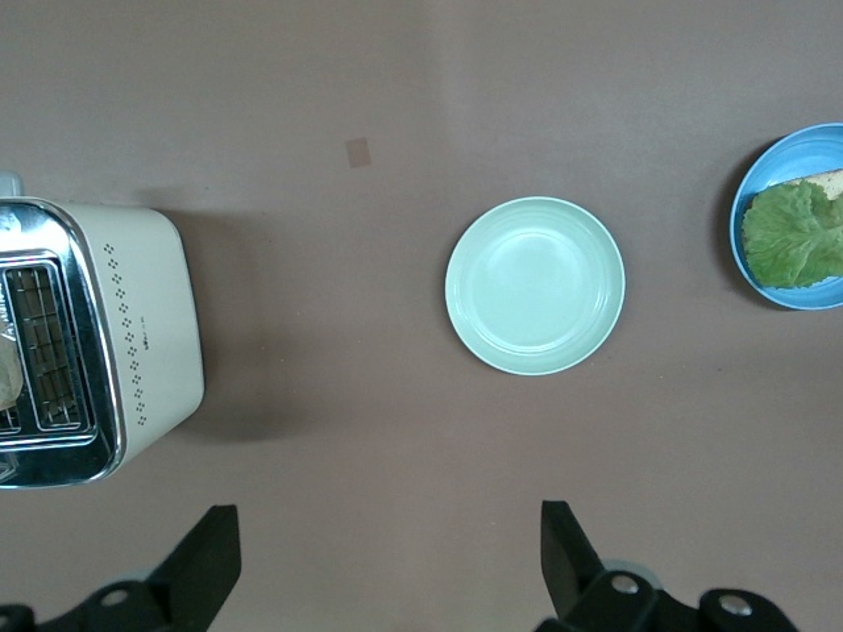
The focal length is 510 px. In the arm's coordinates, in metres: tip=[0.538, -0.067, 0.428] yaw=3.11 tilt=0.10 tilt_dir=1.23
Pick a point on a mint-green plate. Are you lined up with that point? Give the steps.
Mint-green plate: at (534, 283)
Going straight down, the gripper lands at: (428, 306)
Offset right in the image ≈ 0.120 m
Offset up in the image ≈ 0.025 m
Image right, in the arm's axes = (cos(yaw), sin(yaw)) = (cos(3.11), sin(3.11)) = (-1.000, 0.032)
Image up, in the arm's axes = (-sin(yaw), cos(yaw)) = (-0.032, -1.000)
Move = offset right * image right + offset up * image up = 0.120 * (-1.000, 0.032) + 0.025 * (-0.032, -1.000) = (-0.121, -0.021) m
Goal = tip + move = (0.538, -0.067) + (-0.121, -0.021) = (0.417, -0.088) m
Length of the move = sqrt((-0.121)^2 + (-0.021)^2) = 0.123 m
Lined up (within 0.02 m)? 0.123 >= 0.02, so no
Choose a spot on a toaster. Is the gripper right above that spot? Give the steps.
Toaster: at (152, 317)
Going straight down, the gripper lands at: (428, 306)
Offset right in the image ≈ -0.264 m
Offset up in the image ≈ 0.011 m (as if seen from straight overhead; perspective puts the point's pixel below the landing spot)
Image right, in the arm's axes = (cos(yaw), sin(yaw)) = (cos(3.11), sin(3.11)) = (-1.000, 0.032)
Image up, in the arm's axes = (-sin(yaw), cos(yaw)) = (-0.032, -1.000)
Move = offset right * image right + offset up * image up = -0.264 * (-1.000, 0.032) + 0.011 * (-0.032, -1.000) = (0.264, -0.019) m
Goal = tip + move = (0.538, -0.067) + (0.264, -0.019) = (0.802, -0.086) m
Length of the move = sqrt(0.264^2 + (-0.019)^2) = 0.265 m
Lined up (within 0.02 m)? 0.265 >= 0.02, so no
